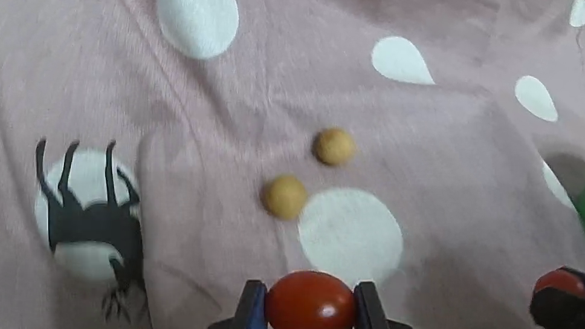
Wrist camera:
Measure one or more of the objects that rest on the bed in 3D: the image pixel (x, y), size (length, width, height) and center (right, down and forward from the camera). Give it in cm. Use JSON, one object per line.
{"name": "small yellow ball", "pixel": [284, 196], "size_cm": [2.4, 2.2, 1.8], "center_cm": [-0.5, 2.2, 23.0]}
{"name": "small yellow ball", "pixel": [335, 146], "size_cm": [2.7, 1.9, 2.2], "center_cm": [2.9, -0.9, 26.2]}

